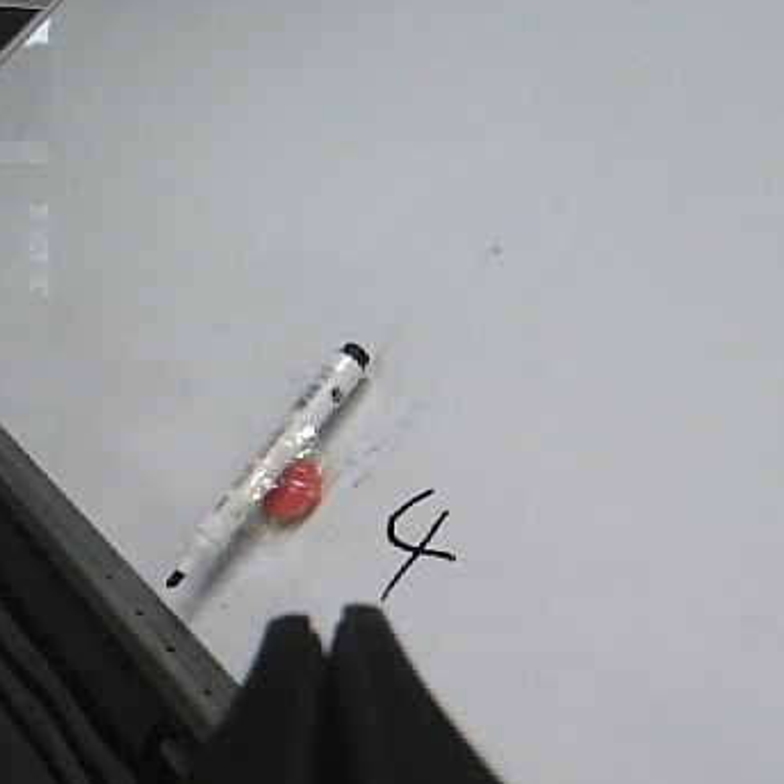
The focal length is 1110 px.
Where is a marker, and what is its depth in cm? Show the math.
Location: (338, 379)
Opposite edges: (174, 586), (362, 349)
Span in the image = sqrt((362 - 174)^2 + (586 - 349)^2) = 303 px
Actual span: about 13.2 cm
Distance from the camera = focal length * actual span / span in the image = 1110 * 13.2 / 303 = 48.4 cm
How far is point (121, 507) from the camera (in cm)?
53.8
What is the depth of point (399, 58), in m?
0.63
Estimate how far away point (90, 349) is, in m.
0.64
